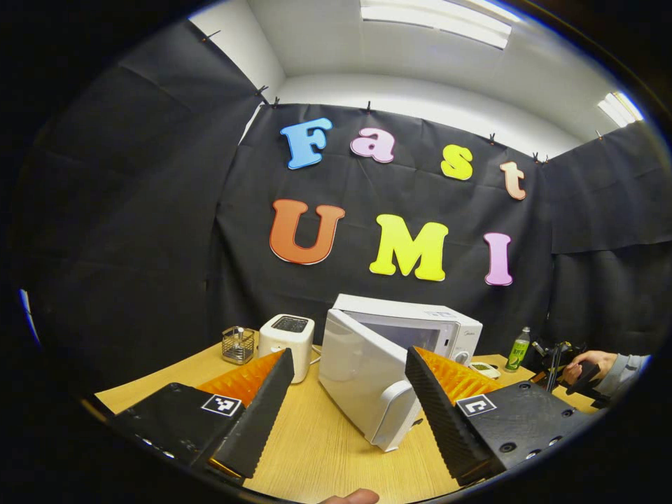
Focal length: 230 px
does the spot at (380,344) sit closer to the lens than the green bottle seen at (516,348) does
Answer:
yes
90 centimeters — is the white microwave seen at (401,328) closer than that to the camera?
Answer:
yes
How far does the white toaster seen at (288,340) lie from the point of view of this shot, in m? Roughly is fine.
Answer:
~0.47 meters
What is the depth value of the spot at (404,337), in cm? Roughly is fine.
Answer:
~52 centimeters
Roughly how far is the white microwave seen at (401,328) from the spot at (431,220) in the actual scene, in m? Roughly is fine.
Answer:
~0.66 meters
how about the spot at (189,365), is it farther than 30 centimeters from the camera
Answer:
yes
